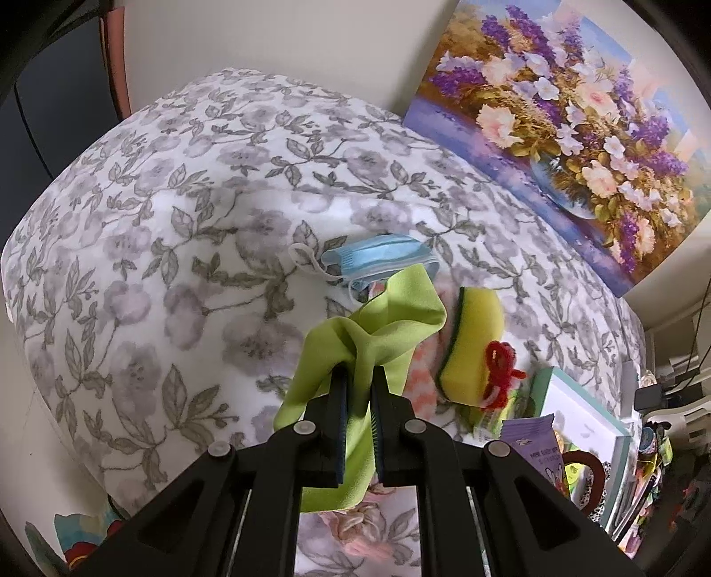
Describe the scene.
A black two-jawed gripper is at a cloth, above a surface covered in patterned fabric. A face mask, a sponge, a red yarn-like item, some packets and a tray-like box lie nearby. A painting of flowers in a vase stands at the back.
How far does the camera sit from the floral blanket at x=177, y=199?
26.0 cm
Please tell me the depth of the yellow sponge at x=475, y=341 as seen from the camera.
20.1 cm
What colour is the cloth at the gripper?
The cloth at the gripper is lime green.
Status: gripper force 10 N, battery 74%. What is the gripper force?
The gripper force is 10 N.
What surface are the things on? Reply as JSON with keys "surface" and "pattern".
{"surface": "cloth-covered surface", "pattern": "floral"}
